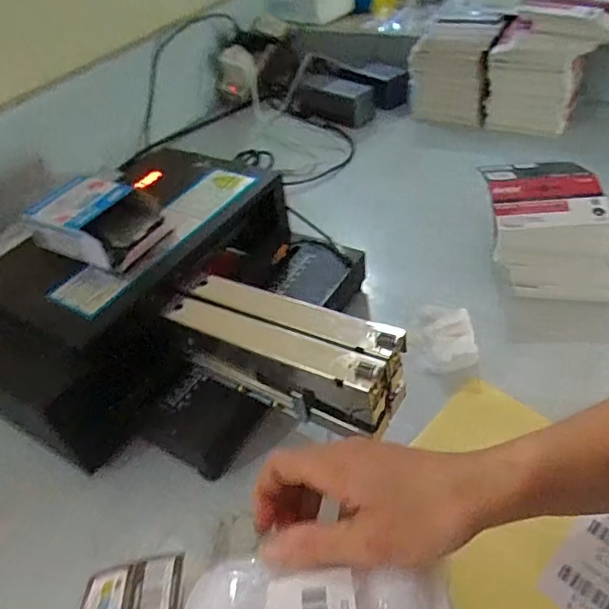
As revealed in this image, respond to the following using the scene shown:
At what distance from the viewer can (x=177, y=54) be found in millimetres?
903

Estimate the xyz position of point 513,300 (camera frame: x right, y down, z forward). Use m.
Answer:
(0.206, -0.004, 0.509)

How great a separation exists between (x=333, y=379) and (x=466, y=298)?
0.241 m

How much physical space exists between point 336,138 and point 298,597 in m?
0.689

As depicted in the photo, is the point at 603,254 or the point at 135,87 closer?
the point at 603,254

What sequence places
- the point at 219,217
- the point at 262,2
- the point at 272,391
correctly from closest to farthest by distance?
the point at 272,391, the point at 219,217, the point at 262,2

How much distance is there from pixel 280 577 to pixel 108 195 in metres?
0.336

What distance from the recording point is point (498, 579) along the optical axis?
33.2 centimetres

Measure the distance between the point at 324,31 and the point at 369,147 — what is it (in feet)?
1.104

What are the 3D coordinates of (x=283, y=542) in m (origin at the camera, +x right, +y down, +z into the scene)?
(-0.010, 0.118, 0.256)

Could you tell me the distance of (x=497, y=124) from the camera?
76.1 centimetres

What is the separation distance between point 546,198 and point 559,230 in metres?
0.039

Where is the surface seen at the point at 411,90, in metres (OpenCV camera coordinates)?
(0.169, -0.337, 0.817)

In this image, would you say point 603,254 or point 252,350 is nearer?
point 252,350

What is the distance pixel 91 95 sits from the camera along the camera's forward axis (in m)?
0.739

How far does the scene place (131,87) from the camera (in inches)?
30.61

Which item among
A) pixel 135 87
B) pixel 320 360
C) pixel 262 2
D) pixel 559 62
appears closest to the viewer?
pixel 320 360

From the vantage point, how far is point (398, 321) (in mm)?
504

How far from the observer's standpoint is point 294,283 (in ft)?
1.635

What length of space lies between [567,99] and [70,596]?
0.809 meters

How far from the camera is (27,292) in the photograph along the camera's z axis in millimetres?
433

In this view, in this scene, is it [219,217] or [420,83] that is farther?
[420,83]

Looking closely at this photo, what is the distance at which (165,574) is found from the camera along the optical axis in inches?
10.44
